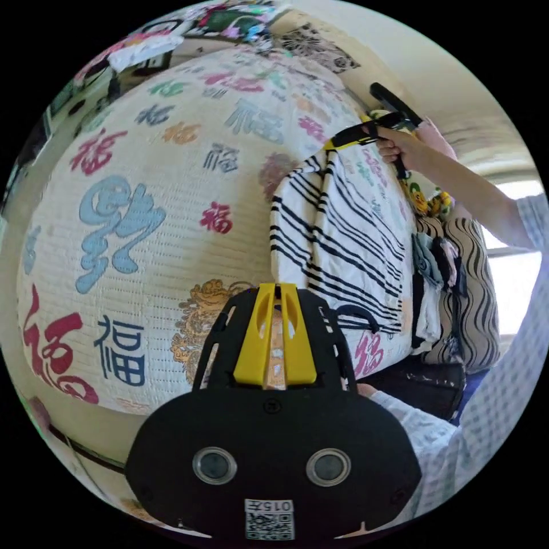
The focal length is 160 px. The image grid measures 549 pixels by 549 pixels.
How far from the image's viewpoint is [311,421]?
40 mm

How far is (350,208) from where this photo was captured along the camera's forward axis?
36.7cm

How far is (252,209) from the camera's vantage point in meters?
0.25

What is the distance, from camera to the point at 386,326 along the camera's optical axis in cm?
43.8

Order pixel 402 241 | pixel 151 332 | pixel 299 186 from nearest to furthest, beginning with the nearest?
pixel 151 332 → pixel 299 186 → pixel 402 241

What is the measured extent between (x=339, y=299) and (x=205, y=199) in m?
0.31

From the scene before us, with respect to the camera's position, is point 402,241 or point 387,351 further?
point 402,241

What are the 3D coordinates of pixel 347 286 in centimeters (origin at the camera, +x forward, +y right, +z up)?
(33.8, 15.6, -1.5)

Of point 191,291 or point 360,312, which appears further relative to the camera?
point 360,312

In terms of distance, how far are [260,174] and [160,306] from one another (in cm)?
27.3

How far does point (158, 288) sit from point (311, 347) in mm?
204

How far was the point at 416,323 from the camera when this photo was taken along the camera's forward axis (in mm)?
623

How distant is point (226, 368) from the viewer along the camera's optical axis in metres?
0.06

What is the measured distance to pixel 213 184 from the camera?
0.22 meters

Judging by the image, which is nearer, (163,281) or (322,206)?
(163,281)

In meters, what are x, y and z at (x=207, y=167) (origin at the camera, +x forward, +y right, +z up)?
(0.212, -0.116, 0.187)

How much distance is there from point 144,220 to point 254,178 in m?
0.20

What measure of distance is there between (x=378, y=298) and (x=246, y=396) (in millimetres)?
477

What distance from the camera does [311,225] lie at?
29.9cm

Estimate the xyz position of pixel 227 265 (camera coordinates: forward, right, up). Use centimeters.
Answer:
(22.7, -7.4, 2.2)

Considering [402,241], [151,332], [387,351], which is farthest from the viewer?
[402,241]

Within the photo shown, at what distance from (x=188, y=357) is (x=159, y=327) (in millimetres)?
56

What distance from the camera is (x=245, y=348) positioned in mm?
73
